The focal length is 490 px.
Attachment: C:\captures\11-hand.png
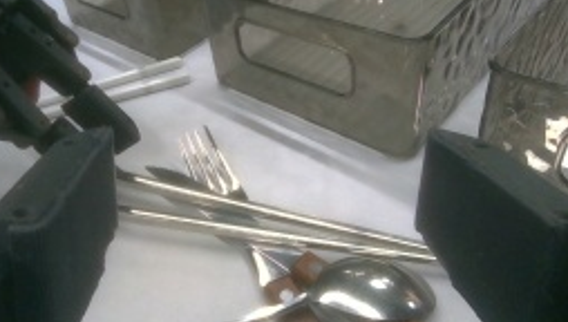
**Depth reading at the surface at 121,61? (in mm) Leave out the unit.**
382

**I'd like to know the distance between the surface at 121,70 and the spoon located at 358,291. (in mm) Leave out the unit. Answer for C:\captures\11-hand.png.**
262

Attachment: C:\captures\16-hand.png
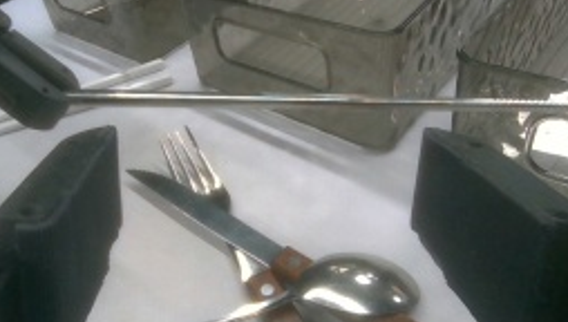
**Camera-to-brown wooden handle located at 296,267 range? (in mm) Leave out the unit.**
215

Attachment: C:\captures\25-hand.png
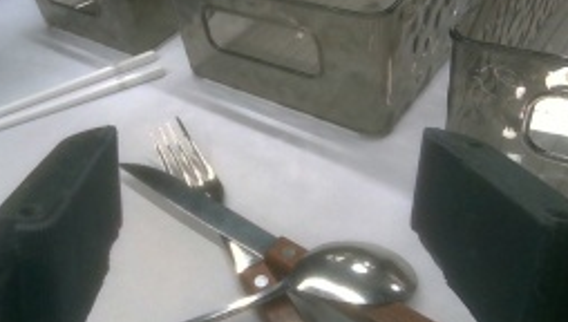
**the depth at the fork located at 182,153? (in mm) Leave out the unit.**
280

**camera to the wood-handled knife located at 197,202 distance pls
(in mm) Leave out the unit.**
242

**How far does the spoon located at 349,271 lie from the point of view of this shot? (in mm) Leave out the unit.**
201

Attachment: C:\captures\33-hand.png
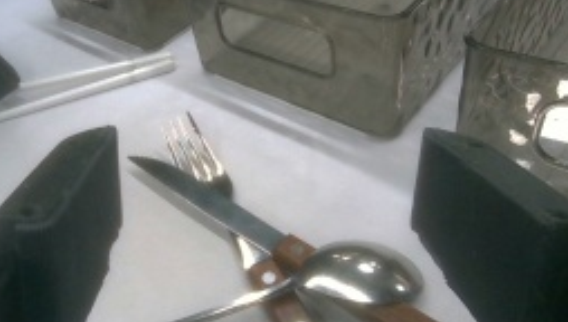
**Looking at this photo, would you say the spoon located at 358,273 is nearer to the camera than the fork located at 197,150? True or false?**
true

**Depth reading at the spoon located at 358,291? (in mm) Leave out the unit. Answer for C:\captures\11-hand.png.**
206

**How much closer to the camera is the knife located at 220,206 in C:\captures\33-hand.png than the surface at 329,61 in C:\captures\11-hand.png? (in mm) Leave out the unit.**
89

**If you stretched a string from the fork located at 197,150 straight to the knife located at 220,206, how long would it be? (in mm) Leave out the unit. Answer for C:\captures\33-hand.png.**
53

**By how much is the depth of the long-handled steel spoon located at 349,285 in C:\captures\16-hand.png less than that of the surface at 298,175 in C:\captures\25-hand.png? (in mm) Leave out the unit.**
53

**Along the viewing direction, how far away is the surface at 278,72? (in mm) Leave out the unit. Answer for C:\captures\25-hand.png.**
280

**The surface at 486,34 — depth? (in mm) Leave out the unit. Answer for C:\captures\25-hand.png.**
230

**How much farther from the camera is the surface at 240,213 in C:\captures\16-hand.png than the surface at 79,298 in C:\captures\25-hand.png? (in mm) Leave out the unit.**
179

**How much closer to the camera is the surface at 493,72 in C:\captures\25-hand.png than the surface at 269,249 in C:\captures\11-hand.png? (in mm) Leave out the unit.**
33

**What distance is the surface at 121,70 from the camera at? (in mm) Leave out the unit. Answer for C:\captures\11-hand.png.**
373

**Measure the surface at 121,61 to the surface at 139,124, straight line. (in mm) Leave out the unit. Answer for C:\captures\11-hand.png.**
92

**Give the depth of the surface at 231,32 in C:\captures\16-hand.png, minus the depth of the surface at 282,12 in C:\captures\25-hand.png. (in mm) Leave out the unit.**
69

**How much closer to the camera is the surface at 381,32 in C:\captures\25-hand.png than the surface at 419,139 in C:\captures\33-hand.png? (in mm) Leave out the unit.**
49

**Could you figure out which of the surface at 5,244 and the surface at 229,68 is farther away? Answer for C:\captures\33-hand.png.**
surface at 229,68

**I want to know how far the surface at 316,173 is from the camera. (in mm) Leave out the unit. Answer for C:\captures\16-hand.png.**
272

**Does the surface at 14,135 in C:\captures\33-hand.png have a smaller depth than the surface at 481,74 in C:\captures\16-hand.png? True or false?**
false

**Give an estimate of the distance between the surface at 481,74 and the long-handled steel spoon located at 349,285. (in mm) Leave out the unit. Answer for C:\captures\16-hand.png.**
100

